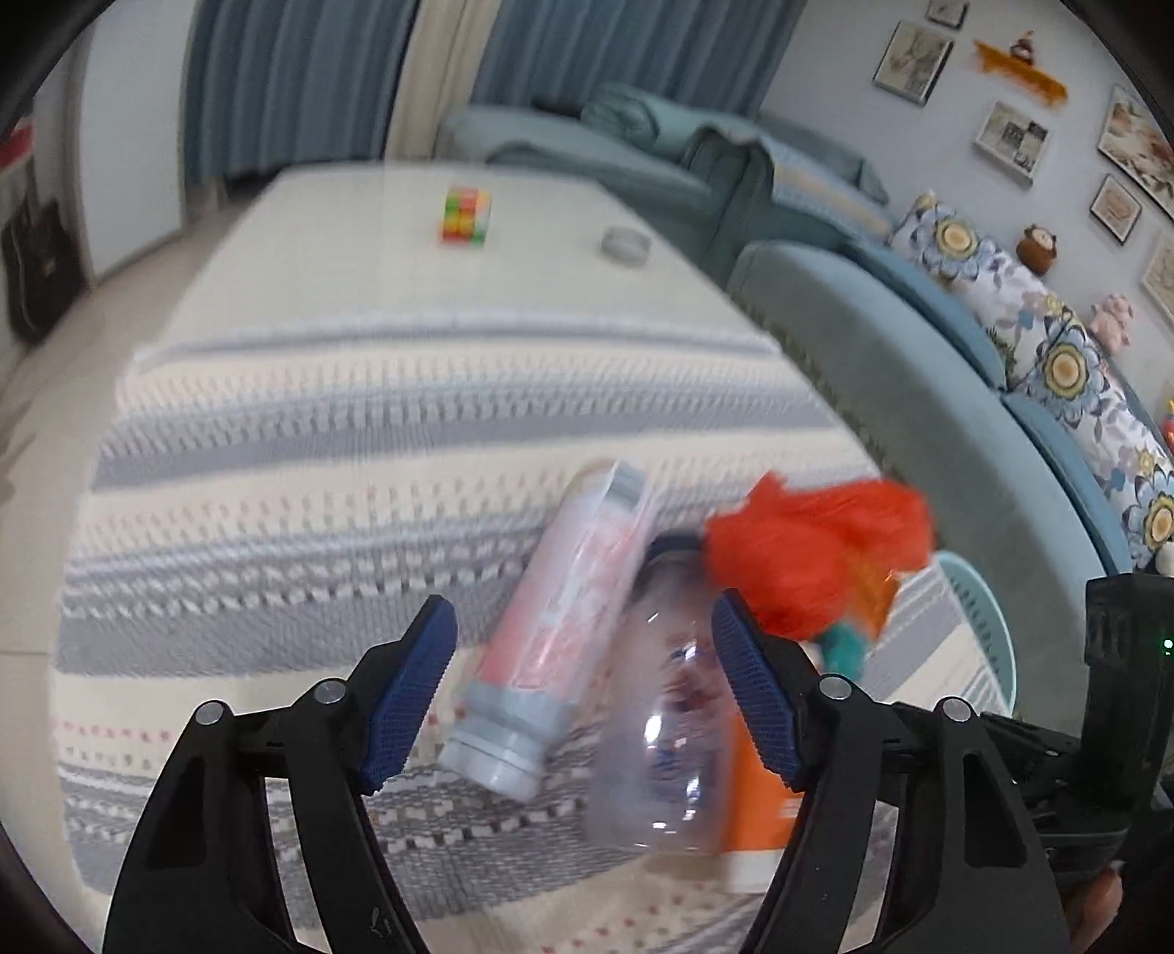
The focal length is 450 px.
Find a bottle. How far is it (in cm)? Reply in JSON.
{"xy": [548, 643], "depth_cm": 16.2}
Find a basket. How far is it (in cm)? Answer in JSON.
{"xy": [968, 584], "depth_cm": 47.3}
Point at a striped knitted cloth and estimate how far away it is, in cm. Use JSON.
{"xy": [283, 494], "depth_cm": 21.1}
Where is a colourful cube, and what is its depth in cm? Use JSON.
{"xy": [467, 207], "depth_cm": 44.1}
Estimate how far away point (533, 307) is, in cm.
40.7
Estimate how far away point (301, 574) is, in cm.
18.9
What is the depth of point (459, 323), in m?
0.36
